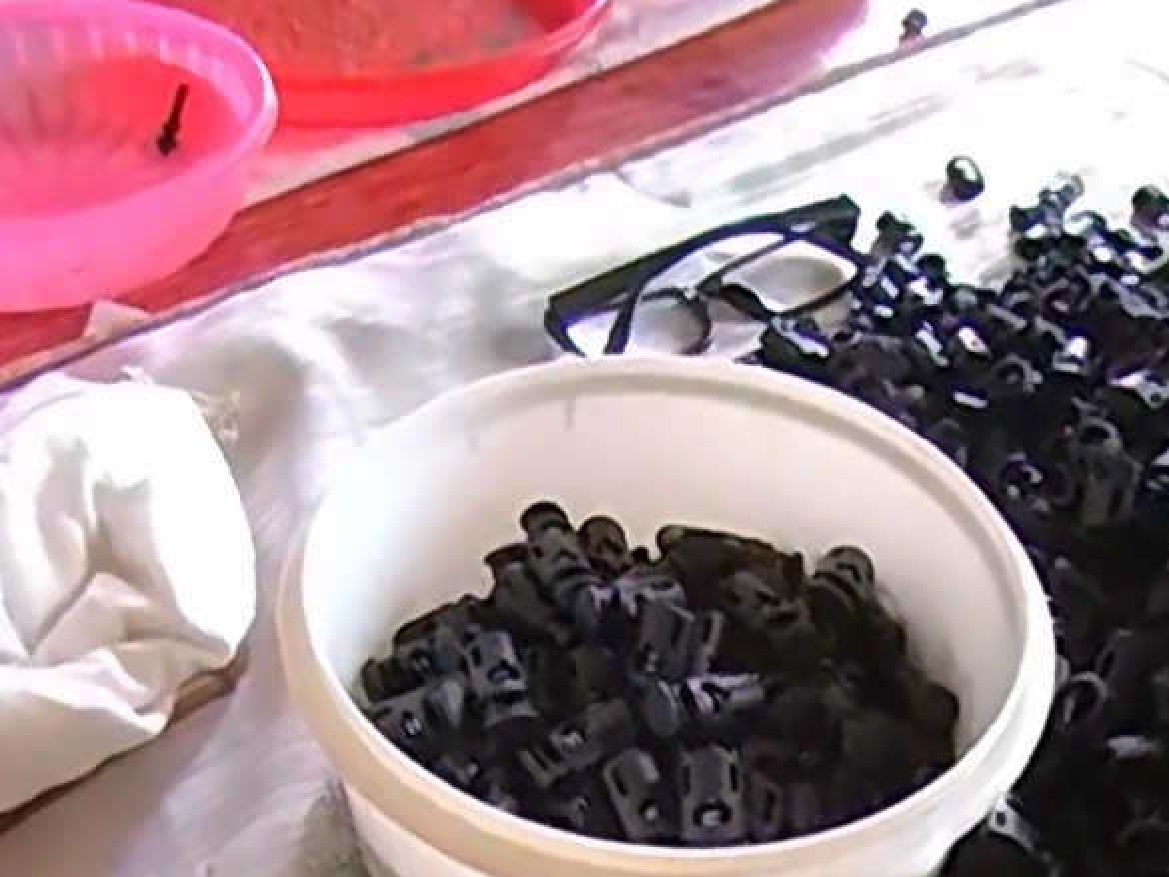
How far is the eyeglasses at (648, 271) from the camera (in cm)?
51.1
